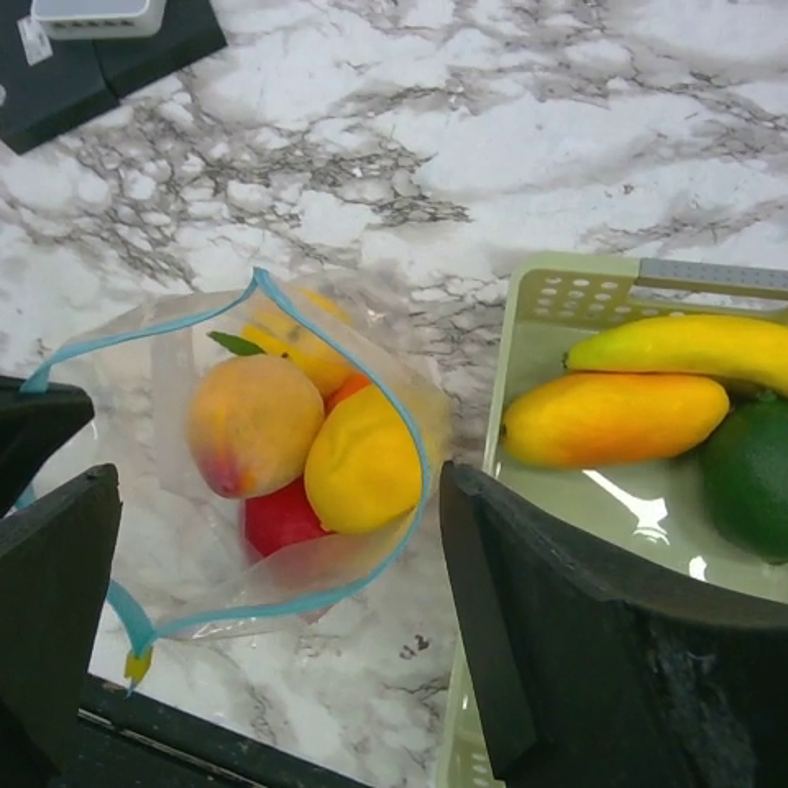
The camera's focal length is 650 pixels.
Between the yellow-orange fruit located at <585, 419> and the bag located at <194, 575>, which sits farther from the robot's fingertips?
the bag
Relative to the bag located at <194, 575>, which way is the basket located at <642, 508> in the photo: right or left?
right
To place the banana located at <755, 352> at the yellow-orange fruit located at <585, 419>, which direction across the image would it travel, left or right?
left
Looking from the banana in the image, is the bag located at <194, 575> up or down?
down
